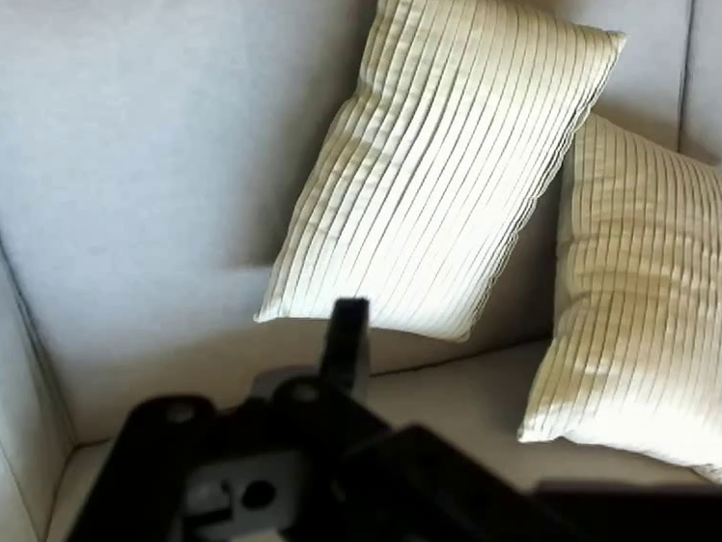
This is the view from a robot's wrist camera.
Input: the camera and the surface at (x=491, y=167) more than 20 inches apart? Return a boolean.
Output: true
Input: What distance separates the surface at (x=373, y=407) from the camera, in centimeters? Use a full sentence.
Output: In this image, the depth of the surface at (x=373, y=407) is roughly 91.9 centimeters.
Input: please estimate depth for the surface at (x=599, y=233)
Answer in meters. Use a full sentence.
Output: The surface at (x=599, y=233) sits 0.854 meters from the camera.
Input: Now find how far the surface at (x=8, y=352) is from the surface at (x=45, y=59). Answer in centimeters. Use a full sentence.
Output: Between the surface at (x=45, y=59) and the surface at (x=8, y=352), the distance is 33.3 centimeters.
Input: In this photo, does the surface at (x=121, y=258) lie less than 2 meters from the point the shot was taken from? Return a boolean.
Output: true
